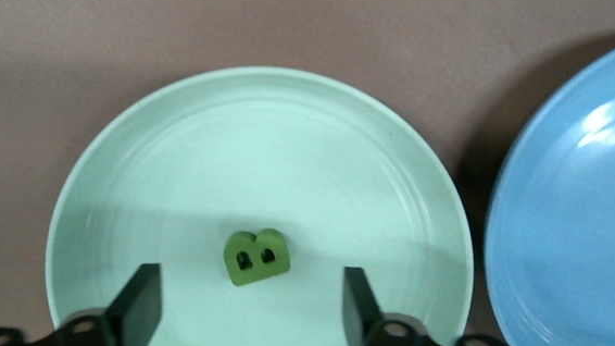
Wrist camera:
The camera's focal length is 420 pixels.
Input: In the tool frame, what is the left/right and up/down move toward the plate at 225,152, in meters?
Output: left 0.015 m; up 0.051 m
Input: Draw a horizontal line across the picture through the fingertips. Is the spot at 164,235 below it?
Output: no
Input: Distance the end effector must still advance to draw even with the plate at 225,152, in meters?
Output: approximately 0.045 m
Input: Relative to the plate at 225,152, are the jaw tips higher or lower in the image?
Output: lower
